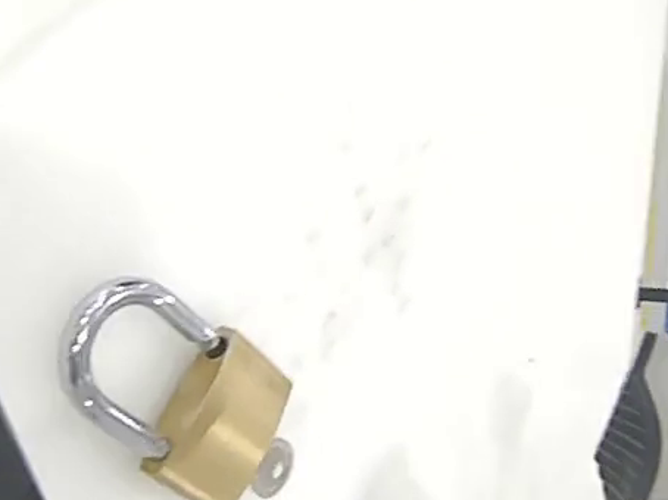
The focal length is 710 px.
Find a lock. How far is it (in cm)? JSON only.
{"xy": [217, 440], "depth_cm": 18.3}
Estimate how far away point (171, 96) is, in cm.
18.0
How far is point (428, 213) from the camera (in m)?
0.292
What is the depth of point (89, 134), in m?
0.163
